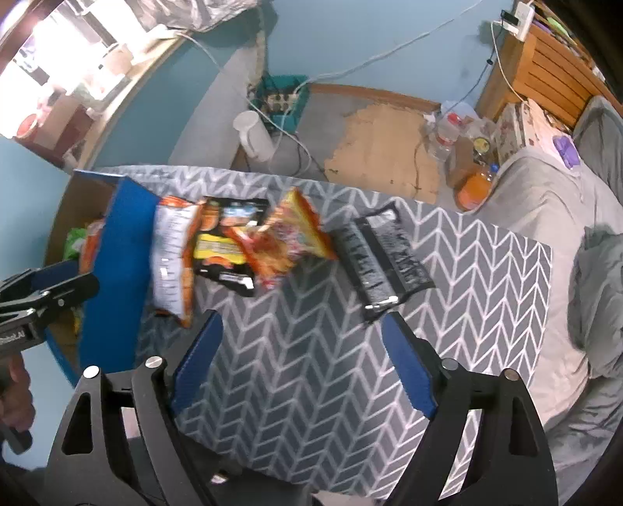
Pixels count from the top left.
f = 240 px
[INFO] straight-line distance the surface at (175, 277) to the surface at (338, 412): 24 centimeters
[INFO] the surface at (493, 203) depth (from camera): 66 centimeters
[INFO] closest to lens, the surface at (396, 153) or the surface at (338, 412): the surface at (338, 412)
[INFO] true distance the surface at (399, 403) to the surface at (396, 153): 106 centimeters
